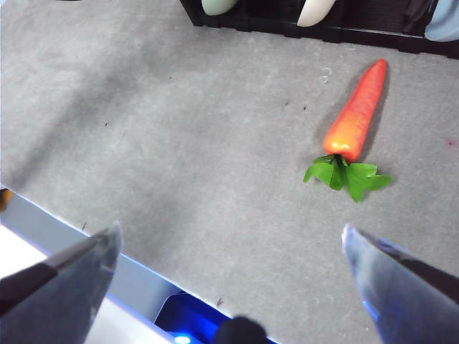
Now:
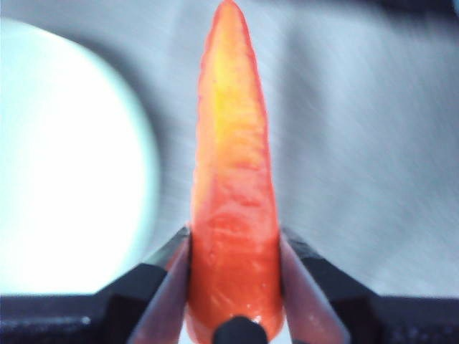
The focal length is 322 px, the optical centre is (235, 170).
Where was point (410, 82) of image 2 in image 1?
[406, 75]
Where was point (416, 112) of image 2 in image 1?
[410, 89]
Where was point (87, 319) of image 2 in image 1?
on the gripper
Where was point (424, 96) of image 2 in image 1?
[414, 81]
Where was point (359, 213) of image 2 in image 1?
[378, 139]
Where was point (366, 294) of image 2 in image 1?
on the gripper
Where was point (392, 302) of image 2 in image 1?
on the gripper
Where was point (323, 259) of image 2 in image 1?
on the gripper
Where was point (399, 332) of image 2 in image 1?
on the gripper
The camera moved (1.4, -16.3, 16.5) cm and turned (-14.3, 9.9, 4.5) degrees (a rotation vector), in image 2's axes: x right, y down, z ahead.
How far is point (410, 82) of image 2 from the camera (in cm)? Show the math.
In image 1: (406, 75)
Lens distortion: small
Without the rotation = (406, 75) rotated by (14.3, -9.9, -4.5) degrees = (344, -22)
Parallax in y = -22 - 82 = -104 px
Pixels from centre = -22 - 170 = -192 px
Depth = (focal length · move down - pixels from centre · move ahead) / parallax = (322 · (-16.3) - (-192) · 16.5) / (-104) = (-5248.6 - (-3168)) / (-104) = -2080.6 / (-104) = 20.0 cm
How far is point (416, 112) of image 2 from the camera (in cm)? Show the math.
In image 1: (410, 89)
Lens distortion: small
Without the rotation = (410, 89) rotated by (14.3, -9.9, -4.5) degrees = (347, -6)
Parallax in y = -6 - 112 = -118 px
Pixels from centre = -6 - 170 = -176 px
Depth = (focal length · move down - pixels from centre · move ahead) / parallax = (322 · (-16.3) - (-176) · 16.5) / (-118) = (-5248.6 - (-2904)) / (-118) = -2344.6 / (-118) = 19.9 cm
